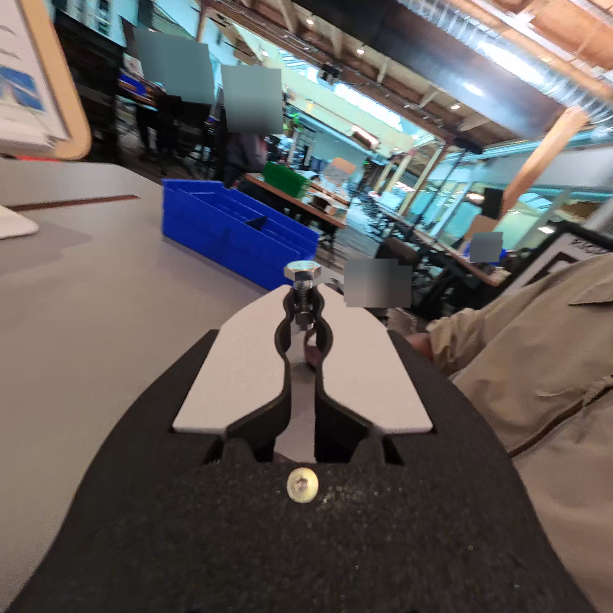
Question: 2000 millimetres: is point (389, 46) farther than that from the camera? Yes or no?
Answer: Yes

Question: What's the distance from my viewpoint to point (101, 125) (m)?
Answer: The camera is 2.258 metres from point (101, 125).

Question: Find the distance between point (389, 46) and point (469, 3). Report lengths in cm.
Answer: They're about 89.5 centimetres apart.

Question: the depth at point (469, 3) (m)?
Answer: Somewhere near 2.555 metres.

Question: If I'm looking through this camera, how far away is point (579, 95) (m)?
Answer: I'd say 2.715 metres.

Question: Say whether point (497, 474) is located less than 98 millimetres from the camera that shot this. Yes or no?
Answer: Yes

